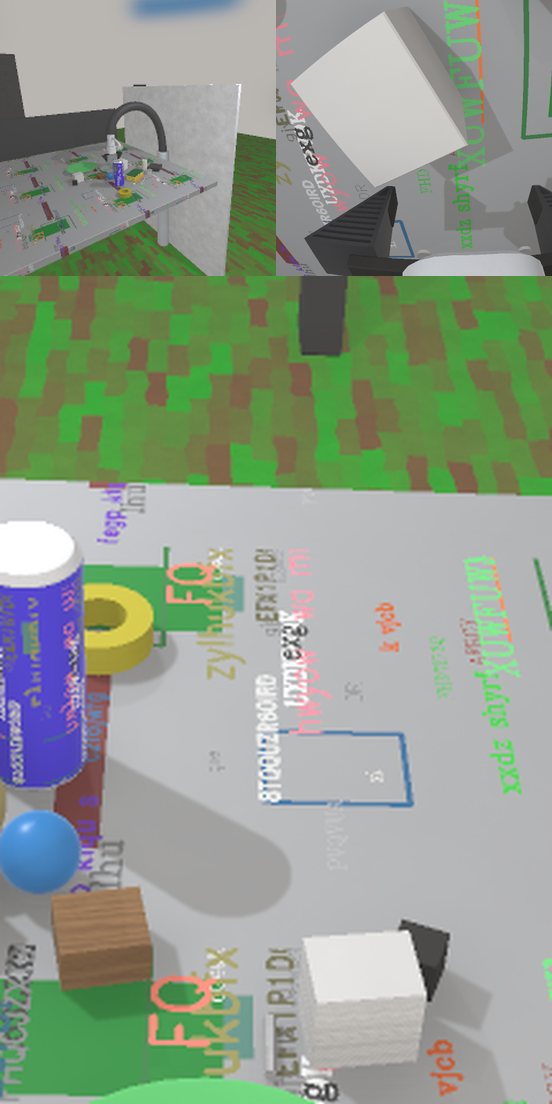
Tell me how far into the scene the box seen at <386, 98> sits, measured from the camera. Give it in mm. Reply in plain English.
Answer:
Roughly 95 millimetres from the viewpoint.
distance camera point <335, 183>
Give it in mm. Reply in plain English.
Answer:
Somewhere near 198 millimetres.
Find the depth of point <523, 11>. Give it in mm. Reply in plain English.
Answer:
Its depth is about 118 millimetres.
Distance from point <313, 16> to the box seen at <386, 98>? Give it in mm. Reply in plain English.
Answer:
Somewhere around 85 millimetres.
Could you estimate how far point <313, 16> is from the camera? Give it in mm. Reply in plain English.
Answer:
Roughly 133 millimetres from the viewpoint.
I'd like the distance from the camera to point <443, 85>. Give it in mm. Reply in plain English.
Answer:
Around 113 millimetres.
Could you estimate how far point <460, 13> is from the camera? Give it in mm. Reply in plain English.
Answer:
It's about 125 millimetres away.
